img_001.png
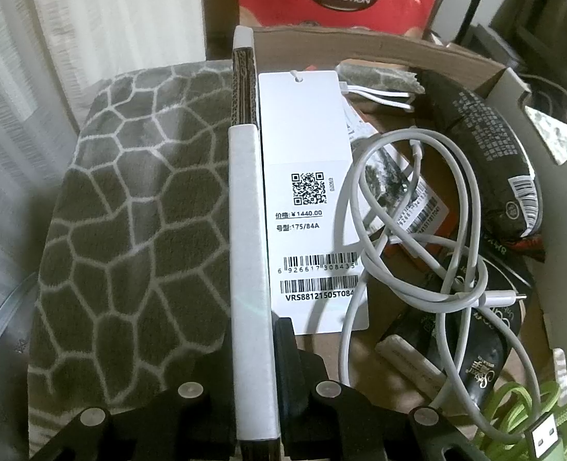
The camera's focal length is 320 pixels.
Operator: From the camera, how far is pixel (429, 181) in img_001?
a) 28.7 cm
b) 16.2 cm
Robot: b
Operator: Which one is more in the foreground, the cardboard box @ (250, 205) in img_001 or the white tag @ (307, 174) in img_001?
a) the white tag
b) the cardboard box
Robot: b
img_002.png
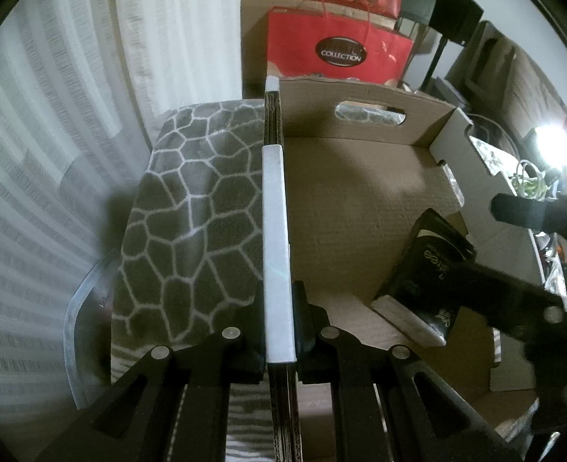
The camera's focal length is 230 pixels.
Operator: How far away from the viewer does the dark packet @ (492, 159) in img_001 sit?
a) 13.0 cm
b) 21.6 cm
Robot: a
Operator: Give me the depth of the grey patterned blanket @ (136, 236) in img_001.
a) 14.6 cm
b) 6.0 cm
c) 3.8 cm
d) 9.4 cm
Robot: a
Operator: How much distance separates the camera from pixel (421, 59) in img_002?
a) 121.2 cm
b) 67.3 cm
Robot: b
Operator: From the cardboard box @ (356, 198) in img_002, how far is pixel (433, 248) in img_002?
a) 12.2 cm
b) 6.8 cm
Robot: b
